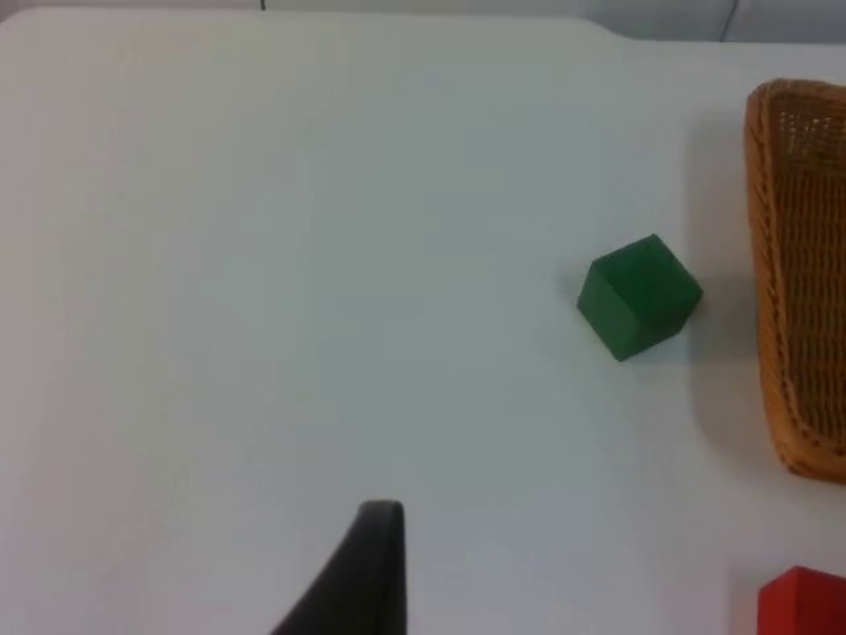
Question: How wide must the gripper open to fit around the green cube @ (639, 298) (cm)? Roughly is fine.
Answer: Looks like 6cm.

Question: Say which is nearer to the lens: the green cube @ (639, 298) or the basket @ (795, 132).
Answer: The closer one is the green cube.

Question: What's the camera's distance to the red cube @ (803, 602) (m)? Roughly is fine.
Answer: 0.39m from the camera.

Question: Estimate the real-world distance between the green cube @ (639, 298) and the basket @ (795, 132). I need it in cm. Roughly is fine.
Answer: Estimated: 21cm.

